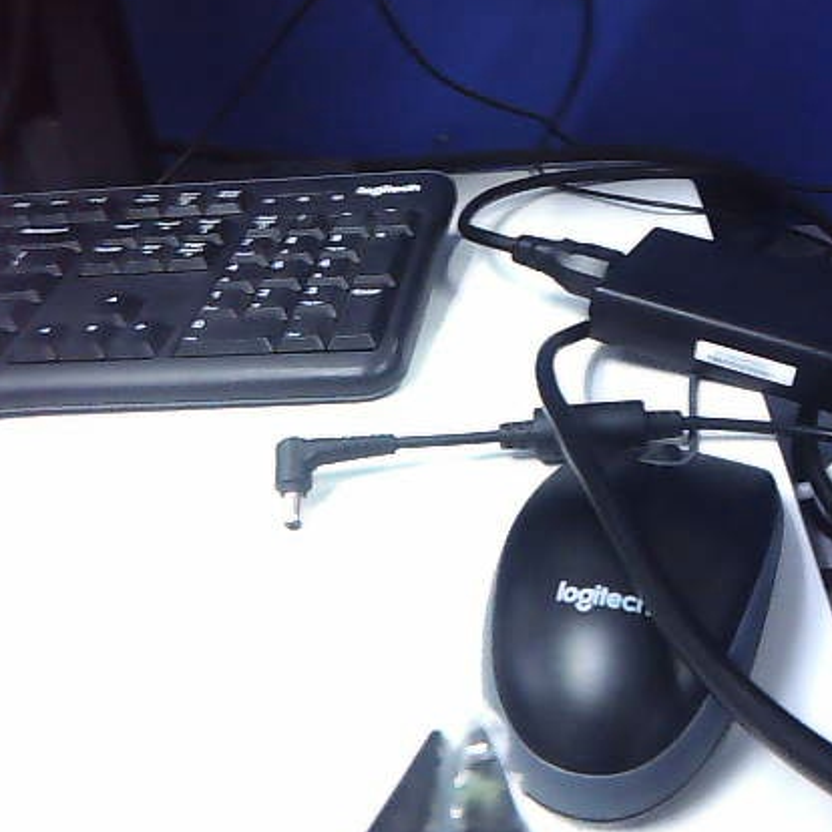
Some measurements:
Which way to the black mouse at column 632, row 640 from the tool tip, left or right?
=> For the black mouse at column 632, row 640, it's right.
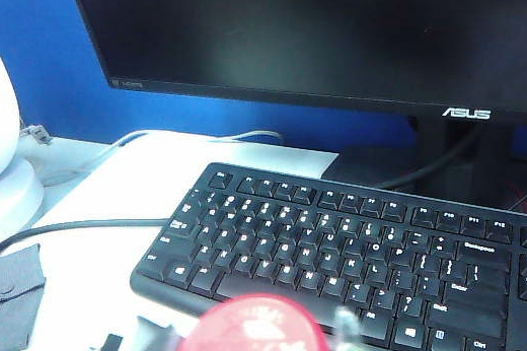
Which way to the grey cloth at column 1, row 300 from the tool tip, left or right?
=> For the grey cloth at column 1, row 300, it's left.
